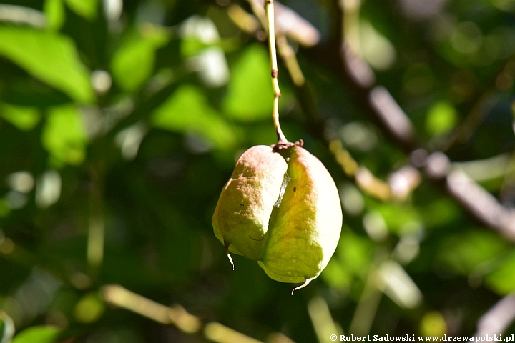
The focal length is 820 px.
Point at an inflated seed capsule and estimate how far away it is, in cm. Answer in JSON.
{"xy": [304, 222], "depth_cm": 21.2}
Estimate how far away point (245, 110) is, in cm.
32.7
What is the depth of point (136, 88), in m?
0.316
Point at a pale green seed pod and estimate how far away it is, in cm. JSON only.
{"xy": [281, 214], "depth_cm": 22.1}
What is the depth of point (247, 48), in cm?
31.1
